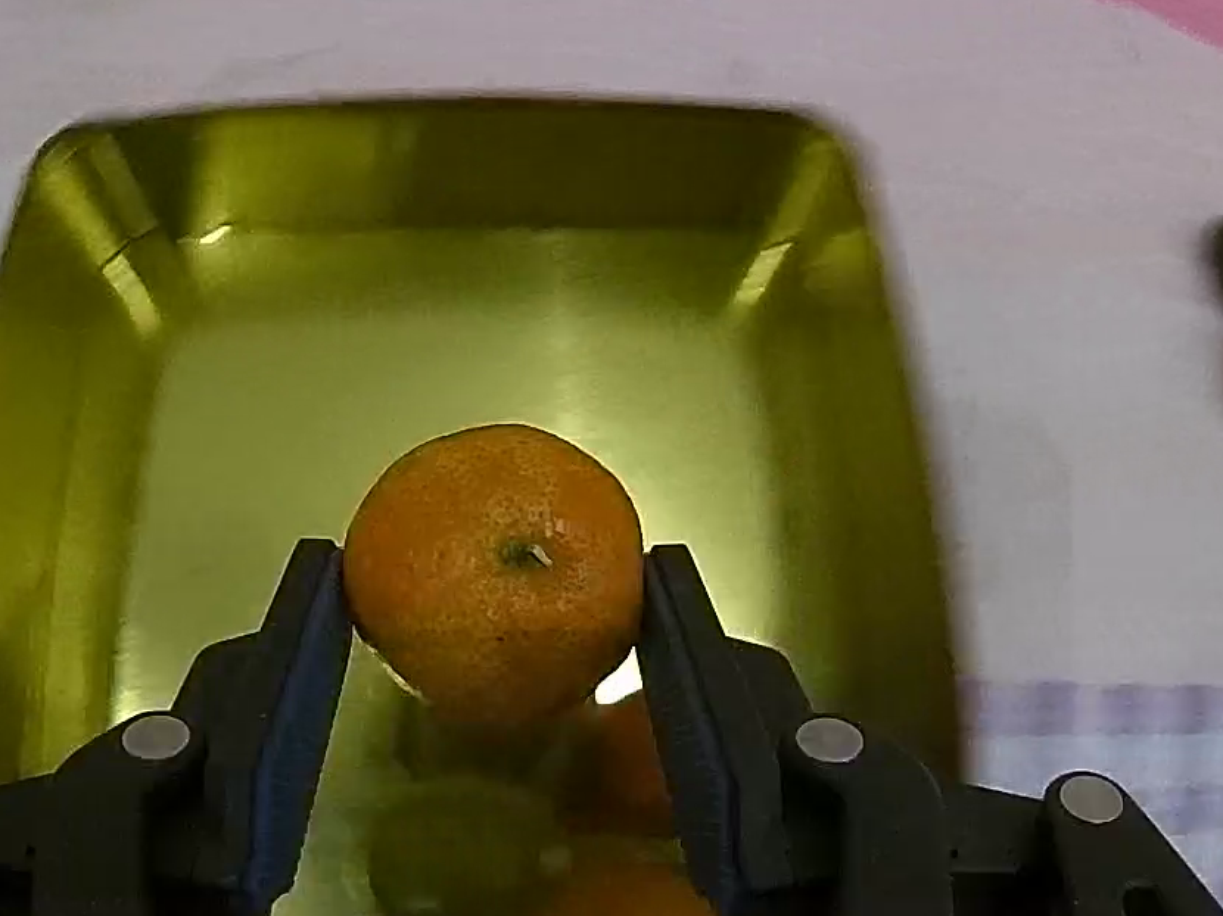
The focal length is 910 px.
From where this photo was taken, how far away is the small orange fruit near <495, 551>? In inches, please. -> 4.2 inches
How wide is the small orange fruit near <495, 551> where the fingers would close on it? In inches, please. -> 1.5 inches
